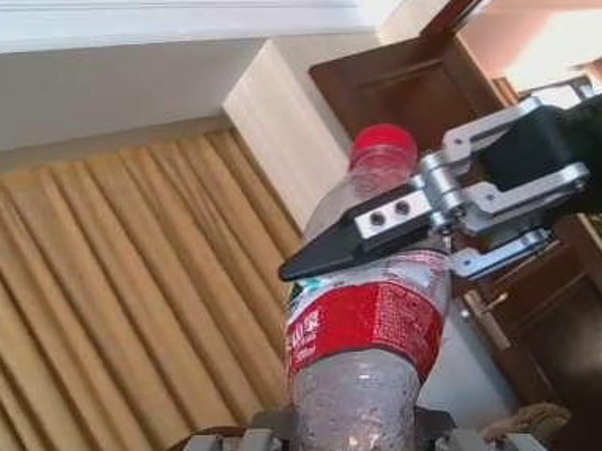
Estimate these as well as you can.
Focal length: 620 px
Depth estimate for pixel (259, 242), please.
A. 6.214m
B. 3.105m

B

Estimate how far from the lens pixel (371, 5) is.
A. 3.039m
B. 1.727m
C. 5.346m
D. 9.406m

A

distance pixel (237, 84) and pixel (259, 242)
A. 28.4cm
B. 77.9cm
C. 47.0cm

B

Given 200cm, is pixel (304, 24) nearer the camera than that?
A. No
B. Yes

A

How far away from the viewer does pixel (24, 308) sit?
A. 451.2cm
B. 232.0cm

B

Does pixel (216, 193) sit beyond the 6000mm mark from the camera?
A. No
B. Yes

A

